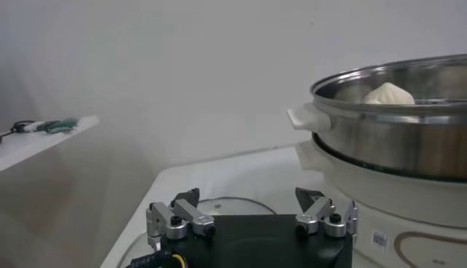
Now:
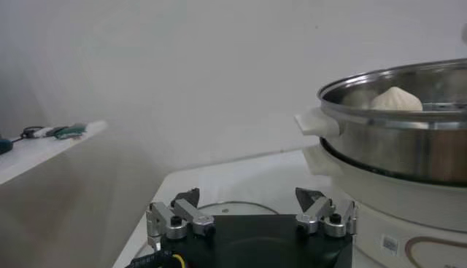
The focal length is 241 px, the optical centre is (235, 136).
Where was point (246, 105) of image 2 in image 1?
[241, 101]
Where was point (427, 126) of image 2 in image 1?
[418, 120]
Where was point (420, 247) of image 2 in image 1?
[409, 243]
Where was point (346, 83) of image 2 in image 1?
[340, 79]
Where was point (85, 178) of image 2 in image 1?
[77, 173]
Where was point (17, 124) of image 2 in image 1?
[9, 119]
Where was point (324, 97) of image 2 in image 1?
[317, 93]
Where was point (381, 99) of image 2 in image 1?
[374, 94]
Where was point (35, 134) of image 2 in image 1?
[25, 128]
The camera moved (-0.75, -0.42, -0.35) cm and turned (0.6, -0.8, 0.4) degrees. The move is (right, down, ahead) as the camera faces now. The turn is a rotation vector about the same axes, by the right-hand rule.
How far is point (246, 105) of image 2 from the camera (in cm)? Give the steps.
In image 1: (241, 101)
Lens distortion: small
Corrected for the turn = (241, 101) rotated by (-0.6, 0.8, -0.4) degrees = (244, 104)
Disparity in x = 244 - 246 = -2 px, too small to triangulate
Depth ≈ 67.8 cm
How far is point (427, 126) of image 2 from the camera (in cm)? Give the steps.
In image 1: (418, 120)
Lens distortion: small
Corrected for the turn = (418, 120) rotated by (-0.6, 0.8, -0.4) degrees = (423, 121)
Disparity in y = 121 - 126 = -5 px, too small to triangulate
Depth ≈ 21.3 cm
